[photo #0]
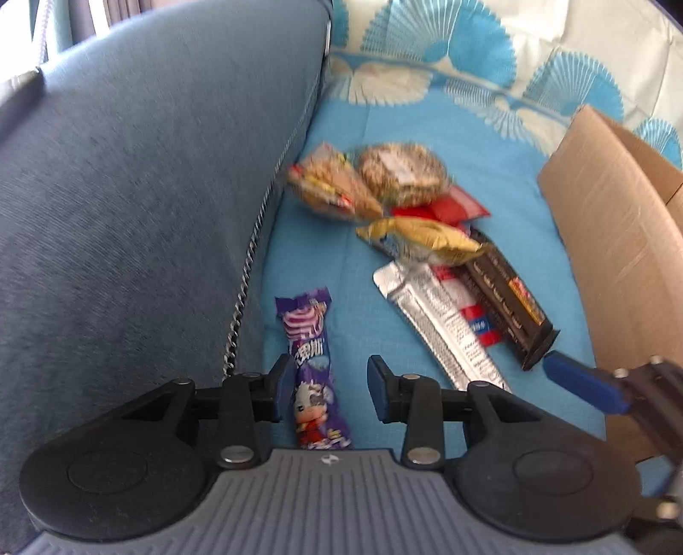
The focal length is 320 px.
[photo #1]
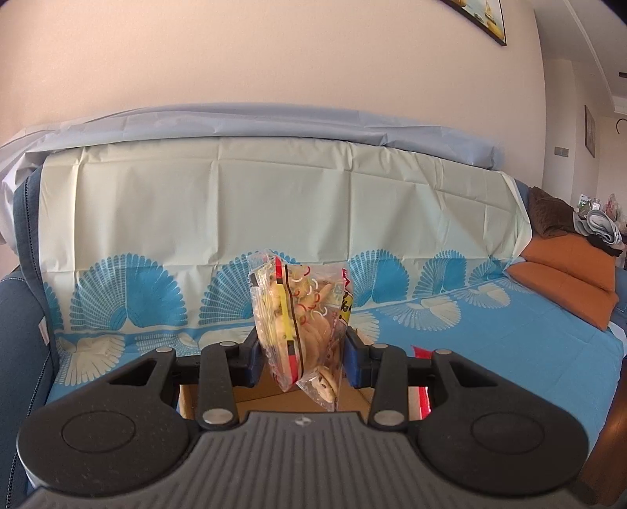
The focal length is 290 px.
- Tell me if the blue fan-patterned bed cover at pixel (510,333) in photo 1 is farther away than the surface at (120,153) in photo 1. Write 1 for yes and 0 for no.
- 1
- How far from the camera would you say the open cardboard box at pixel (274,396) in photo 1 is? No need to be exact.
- about 43 centimeters
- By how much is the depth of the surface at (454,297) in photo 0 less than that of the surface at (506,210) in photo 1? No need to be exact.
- 78 centimeters
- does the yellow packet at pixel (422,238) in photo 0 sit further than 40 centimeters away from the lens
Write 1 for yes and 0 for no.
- 0
